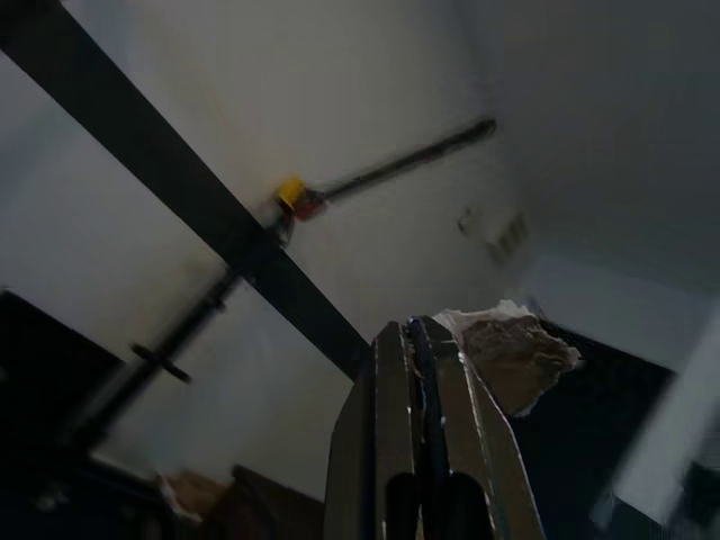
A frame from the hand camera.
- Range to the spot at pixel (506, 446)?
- 70 millimetres.
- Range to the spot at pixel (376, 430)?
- 72 millimetres.
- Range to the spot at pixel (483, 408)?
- 75 millimetres.
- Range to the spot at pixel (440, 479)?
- 68 millimetres.
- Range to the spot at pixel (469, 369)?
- 82 millimetres.
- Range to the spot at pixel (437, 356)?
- 84 millimetres.
